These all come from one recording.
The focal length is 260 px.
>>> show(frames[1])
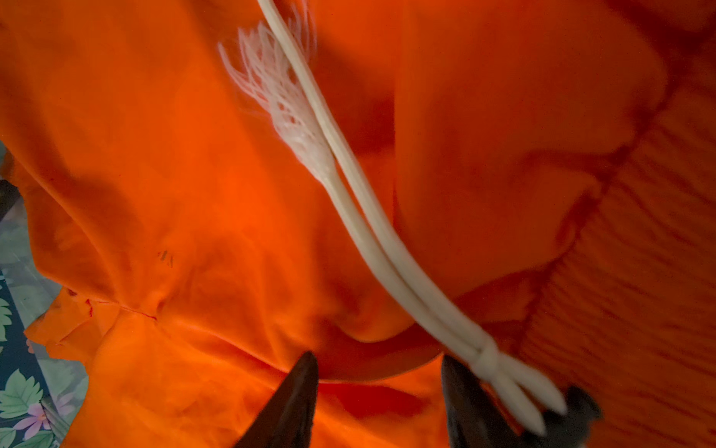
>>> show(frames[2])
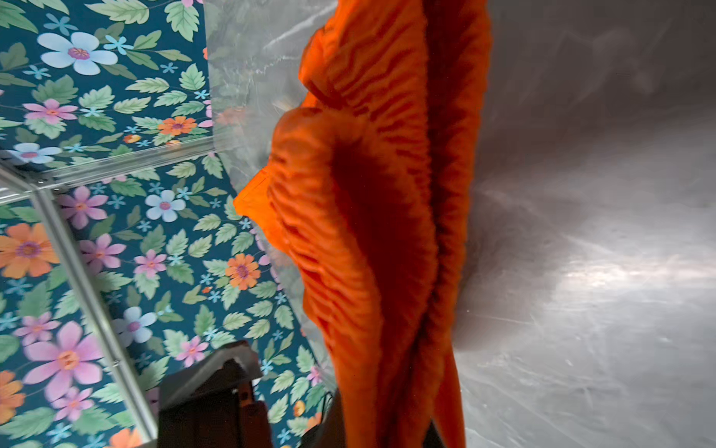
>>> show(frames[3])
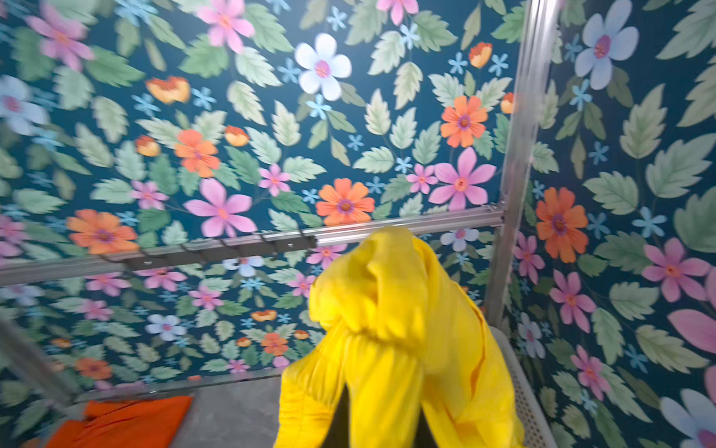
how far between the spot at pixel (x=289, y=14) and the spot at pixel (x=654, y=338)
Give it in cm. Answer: 63.0 centimeters
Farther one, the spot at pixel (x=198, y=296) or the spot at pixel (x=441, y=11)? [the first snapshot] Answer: The spot at pixel (x=198, y=296)
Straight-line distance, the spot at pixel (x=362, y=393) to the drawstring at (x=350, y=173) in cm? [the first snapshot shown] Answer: 8.5 centimeters
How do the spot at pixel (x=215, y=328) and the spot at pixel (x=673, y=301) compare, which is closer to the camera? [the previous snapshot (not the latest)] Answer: The spot at pixel (x=673, y=301)
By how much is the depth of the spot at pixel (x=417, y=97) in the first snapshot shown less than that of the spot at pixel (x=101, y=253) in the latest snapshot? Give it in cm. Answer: 52.3 centimeters
